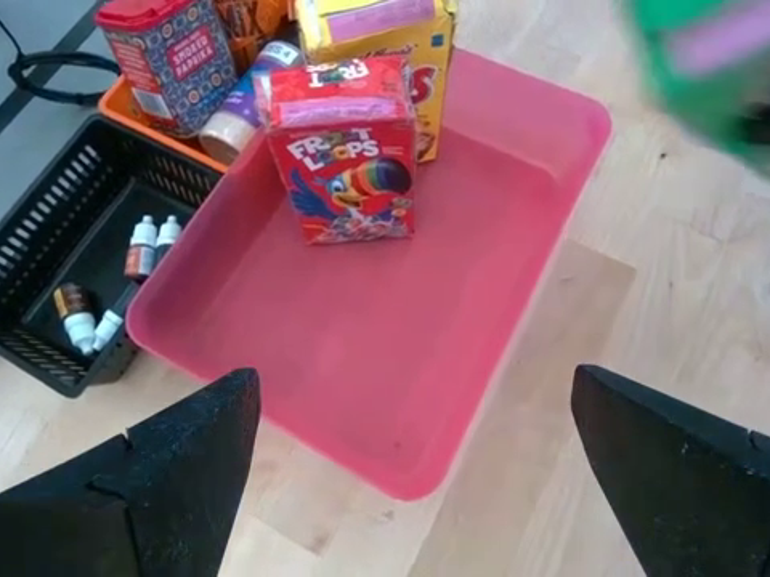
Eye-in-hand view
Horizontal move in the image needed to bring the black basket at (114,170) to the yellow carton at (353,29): right.
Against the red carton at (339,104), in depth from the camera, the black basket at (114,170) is farther.
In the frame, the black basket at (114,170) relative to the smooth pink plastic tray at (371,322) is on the left.
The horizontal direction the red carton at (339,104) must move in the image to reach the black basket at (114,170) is left.
